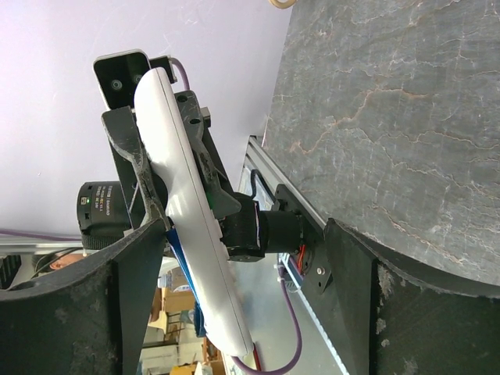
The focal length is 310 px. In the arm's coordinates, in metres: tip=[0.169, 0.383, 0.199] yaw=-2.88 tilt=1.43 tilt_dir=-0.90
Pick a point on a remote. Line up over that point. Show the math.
Remote: pixel (183, 204)
Going straight down, the gripper lands at: (244, 225)
Offset right in the picture ≈ 0.005 m (measured parallel to the ground, though from here the point appears left of the landing spot)
Offset up in the picture ≈ 0.008 m
Picture right, in the arm's axes = (cos(yaw), sin(yaw)) = (cos(-2.88), sin(-2.88)) = (-0.966, -0.259)
Picture up, in the arm's axes = (-sin(yaw), cos(yaw)) = (0.259, -0.966)
Move = offset right × picture right + offset up × picture up = 0.005 × (-0.966, -0.259) + 0.008 × (0.259, -0.966) = (-0.003, -0.009) m
Target = tip + move = (0.169, 0.383) + (-0.003, -0.009) = (0.166, 0.374) m
Distance to move = √((-0.003)² + (-0.009)²) = 0.009 m
Already lined up (within 0.02 m)? 0.009 < 0.02, so yes
